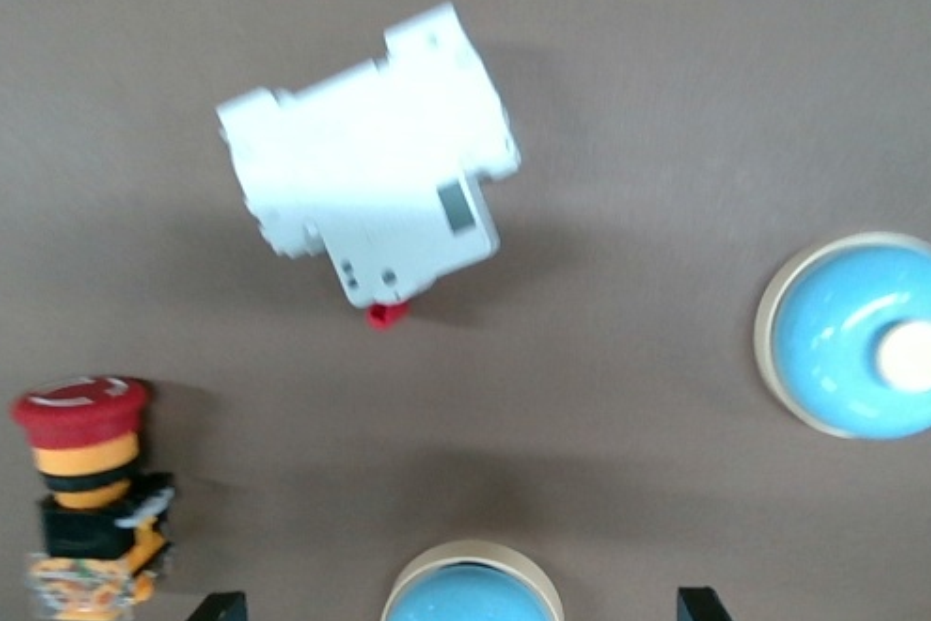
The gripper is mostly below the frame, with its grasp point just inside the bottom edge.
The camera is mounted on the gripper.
what move, relative to the hand itself, reaches the pale blue dome-shaped bell at (871, 339)
In cm, please. Number only. Use signs: + is right and up and forward. [11.1, 5.5, 4.2]
